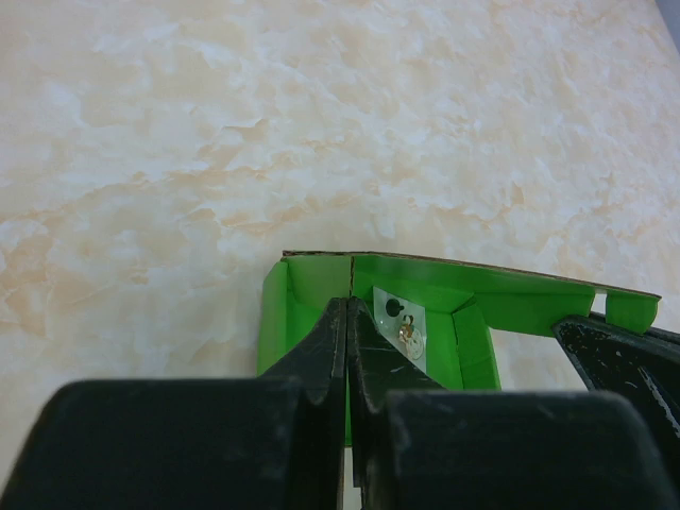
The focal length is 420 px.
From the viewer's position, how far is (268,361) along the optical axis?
0.623 feet

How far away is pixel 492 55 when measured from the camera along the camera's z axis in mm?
381

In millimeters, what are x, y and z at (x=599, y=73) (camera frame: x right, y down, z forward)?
(288, -206, 465)

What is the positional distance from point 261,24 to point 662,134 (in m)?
0.480

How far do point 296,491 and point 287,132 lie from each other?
0.780 feet

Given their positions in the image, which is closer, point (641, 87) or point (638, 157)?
point (638, 157)

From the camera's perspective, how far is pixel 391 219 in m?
0.269

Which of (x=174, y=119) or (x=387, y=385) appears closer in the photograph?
(x=387, y=385)

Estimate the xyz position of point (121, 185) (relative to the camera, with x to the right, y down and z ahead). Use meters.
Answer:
(-0.110, -0.035, 0.203)

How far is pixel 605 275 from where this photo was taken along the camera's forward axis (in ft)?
1.145

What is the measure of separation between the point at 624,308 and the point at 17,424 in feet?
0.799

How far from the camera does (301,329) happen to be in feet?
0.703

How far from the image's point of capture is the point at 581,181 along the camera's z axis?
380 millimetres

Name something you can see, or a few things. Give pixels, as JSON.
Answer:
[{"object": "clear plastic packet", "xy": [402, 332]}]

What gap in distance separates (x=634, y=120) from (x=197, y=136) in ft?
1.578

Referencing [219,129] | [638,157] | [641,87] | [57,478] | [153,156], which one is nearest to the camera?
[57,478]

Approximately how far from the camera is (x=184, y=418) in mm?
32

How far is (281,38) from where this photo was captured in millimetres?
278
